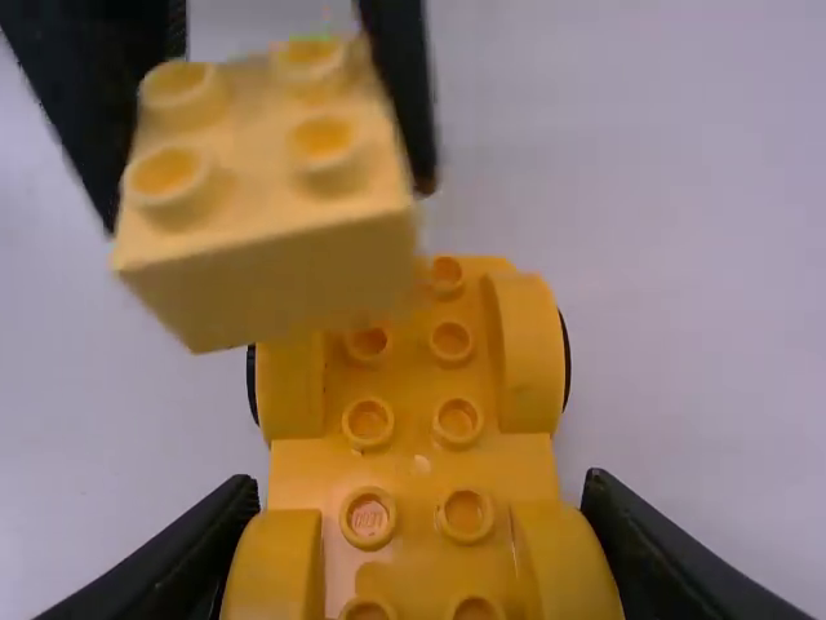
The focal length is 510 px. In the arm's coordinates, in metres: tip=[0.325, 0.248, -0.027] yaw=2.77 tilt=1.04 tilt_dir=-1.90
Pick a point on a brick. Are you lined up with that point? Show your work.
Brick: at (260, 194)
Where the gripper would land, going straight down: (418, 501)
Offset right in the image ≈ -0.012 m
Offset up in the image ≈ 0.018 m
Image right, in the arm's axes = (cos(yaw), sin(yaw)) = (cos(2.77), sin(2.77)) = (-0.932, 0.363)
Image up, in the arm's axes = (-sin(yaw), cos(yaw)) = (-0.363, -0.932)
Move = offset right * image right + offset up * image up = -0.012 * (-0.932, 0.363) + 0.018 * (-0.363, -0.932) = (0.005, -0.021) m
Goal = tip + move = (0.325, 0.248) + (0.005, -0.021) = (0.330, 0.227) m
Length of the move = sqrt(0.005^2 + (-0.021)^2) = 0.022 m
Lined up (within 0.02 m)? 0.022 >= 0.02, so no
